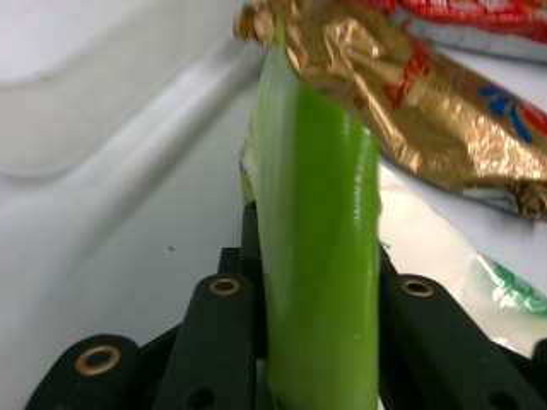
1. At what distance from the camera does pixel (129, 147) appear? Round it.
Around 0.15m.
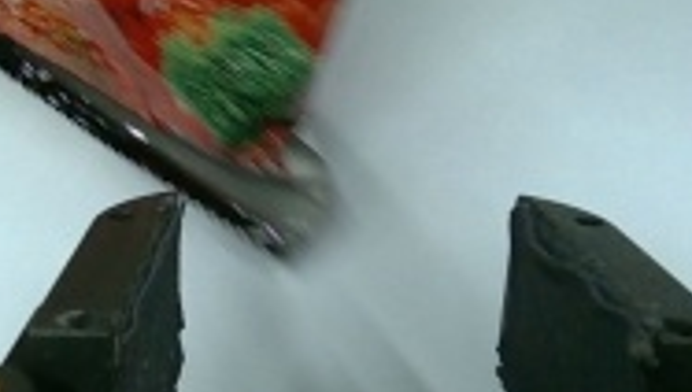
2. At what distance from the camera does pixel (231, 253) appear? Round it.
Around 0.14m.
